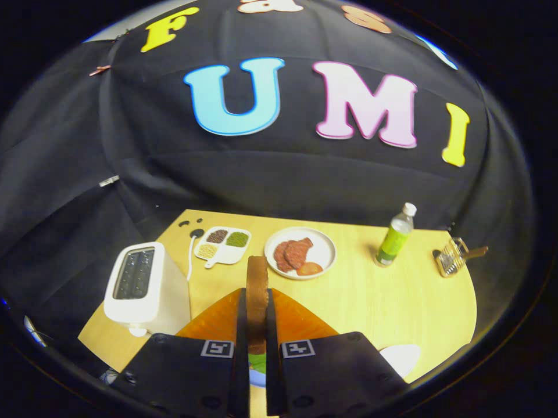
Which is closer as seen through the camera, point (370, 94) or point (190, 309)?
point (190, 309)

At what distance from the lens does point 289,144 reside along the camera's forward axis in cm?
55.7

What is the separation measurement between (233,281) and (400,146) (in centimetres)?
66.6

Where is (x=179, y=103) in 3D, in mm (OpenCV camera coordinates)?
(-330, -431, 495)

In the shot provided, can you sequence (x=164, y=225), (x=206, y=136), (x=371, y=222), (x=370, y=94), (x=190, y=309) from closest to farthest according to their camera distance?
(x=190, y=309) < (x=370, y=94) < (x=206, y=136) < (x=371, y=222) < (x=164, y=225)

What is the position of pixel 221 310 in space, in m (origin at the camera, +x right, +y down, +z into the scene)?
(-0.036, 0.075, 0.102)

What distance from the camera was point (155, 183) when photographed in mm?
735

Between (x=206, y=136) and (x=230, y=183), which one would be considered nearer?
(x=206, y=136)

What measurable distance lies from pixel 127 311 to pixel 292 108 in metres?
0.663

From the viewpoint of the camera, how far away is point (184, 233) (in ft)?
2.044

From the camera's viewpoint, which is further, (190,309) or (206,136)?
(206,136)

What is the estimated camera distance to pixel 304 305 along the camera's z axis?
38.7cm

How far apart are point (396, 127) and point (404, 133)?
0.122 ft

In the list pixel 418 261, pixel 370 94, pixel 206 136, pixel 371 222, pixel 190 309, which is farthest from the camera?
pixel 371 222

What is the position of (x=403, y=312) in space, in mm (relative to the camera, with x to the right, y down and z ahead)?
(321, 285, 329)

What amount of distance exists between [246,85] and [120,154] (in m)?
0.659

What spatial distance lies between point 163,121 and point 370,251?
0.885 meters

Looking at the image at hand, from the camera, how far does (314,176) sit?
61.1cm

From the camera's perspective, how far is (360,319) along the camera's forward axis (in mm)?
337

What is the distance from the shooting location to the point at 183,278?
0.395 meters

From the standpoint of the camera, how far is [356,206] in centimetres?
65.3

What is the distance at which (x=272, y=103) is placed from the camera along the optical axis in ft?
1.557

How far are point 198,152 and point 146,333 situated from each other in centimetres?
64.9
